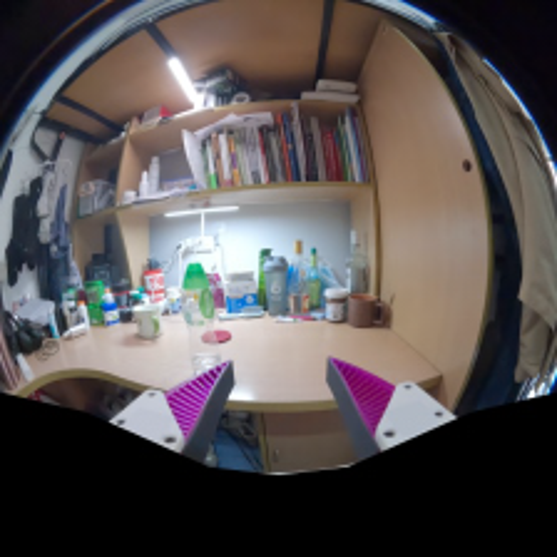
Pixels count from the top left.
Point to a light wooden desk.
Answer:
<274, 369>
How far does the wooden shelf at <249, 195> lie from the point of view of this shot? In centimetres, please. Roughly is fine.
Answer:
Approximately 73 centimeters.
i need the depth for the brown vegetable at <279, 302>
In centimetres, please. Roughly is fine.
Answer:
I can't answer that: there isn't a brown vegetable in the photo.
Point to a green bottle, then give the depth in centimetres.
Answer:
<195, 287>, 36 centimeters
